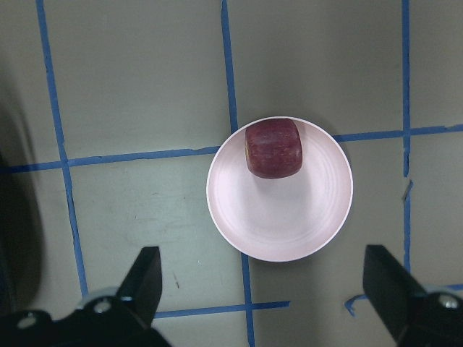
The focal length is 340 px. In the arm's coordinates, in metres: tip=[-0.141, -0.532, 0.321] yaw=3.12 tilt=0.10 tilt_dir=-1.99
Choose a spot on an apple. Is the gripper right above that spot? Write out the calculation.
Apple: at (273, 147)
Going straight down, the gripper lands at: (242, 173)
Error right in the image ≈ 0.034 m
Error up in the image ≈ 0.039 m
Image right, in the arm's axes = (cos(yaw), sin(yaw)) = (cos(3.12), sin(3.12)) = (-1.000, 0.022)
Image up, in the arm's axes = (-sin(yaw), cos(yaw)) = (-0.022, -1.000)
Move = error right * image right + error up * image up = 0.034 * (-1.000, 0.022) + 0.039 * (-0.022, -1.000) = (-0.035, -0.038) m
New position = tip + move = (-0.141, -0.532) + (-0.035, -0.038) = (-0.176, -0.570) m
Length of the move = sqrt((-0.035)^2 + (-0.038)^2) = 0.052 m
Lined up (within 0.02 m)? 0.052 >= 0.02, so no
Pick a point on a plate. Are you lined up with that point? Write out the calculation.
Plate: at (280, 220)
Going straight down, the gripper lands at: (242, 173)
Error right in the image ≈ 0.053 m
Error up in the image ≈ -0.069 m
Image right, in the arm's axes = (cos(yaw), sin(yaw)) = (cos(3.12), sin(3.12)) = (-1.000, 0.022)
Image up, in the arm's axes = (-sin(yaw), cos(yaw)) = (-0.022, -1.000)
Move = error right * image right + error up * image up = 0.053 * (-1.000, 0.022) + (-0.069) * (-0.022, -1.000) = (-0.051, 0.070) m
New position = tip + move = (-0.141, -0.532) + (-0.051, 0.070) = (-0.192, -0.462) m
Length of the move = sqrt((-0.051)^2 + 0.070^2) = 0.087 m
Lined up (within 0.02 m)? 0.087 >= 0.02, so no
